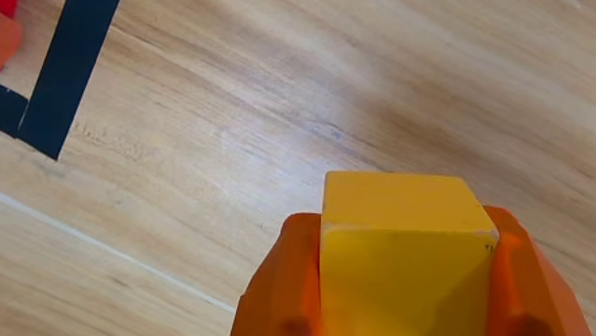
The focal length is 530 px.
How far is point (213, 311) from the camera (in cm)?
25.8
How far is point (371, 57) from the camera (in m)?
0.223
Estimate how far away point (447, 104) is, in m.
0.228
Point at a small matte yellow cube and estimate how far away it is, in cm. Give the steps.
Position in the image: (407, 243)
Edge pixels: (321, 262), (488, 271)
Apparent size = sqrt((488 - 321)^2 + (271 - 262)^2) = 167 px
Real size: about 3.9 cm
Depth = focal length * real size / apparent size = 530 * 3.9 / 167 = 12.4 cm
